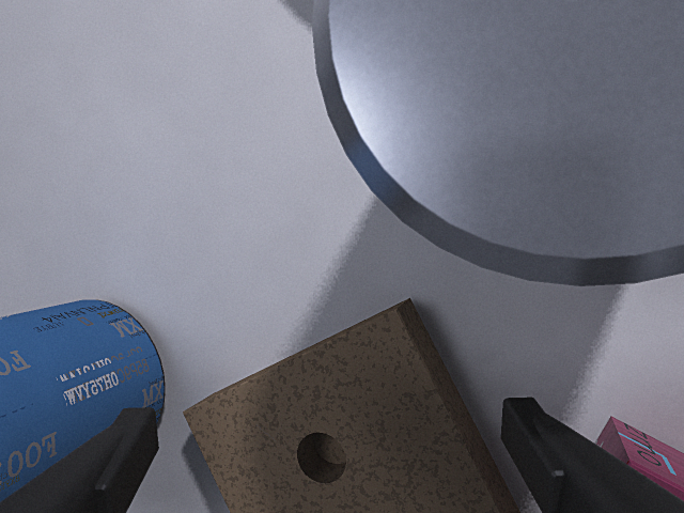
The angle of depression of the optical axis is 71 degrees.
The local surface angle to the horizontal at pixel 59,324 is 90 degrees.
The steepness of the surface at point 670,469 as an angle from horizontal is 90 degrees.
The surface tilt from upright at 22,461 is 0 degrees.
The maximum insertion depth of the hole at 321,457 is 1.4 cm.
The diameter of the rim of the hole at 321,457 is 1.7 cm.
